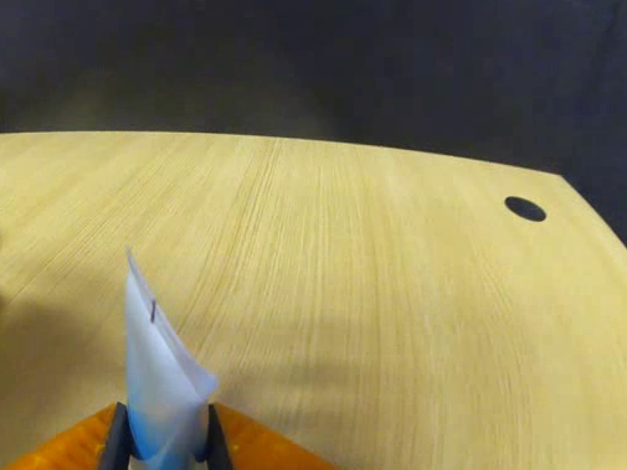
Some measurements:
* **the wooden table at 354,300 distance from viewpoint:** 28.2 centimetres
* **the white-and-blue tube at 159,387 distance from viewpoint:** 11.0 centimetres
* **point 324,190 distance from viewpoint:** 41.6 centimetres
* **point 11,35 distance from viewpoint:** 38.5 centimetres
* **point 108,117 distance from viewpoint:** 50.1 centimetres
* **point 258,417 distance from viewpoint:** 19.5 centimetres
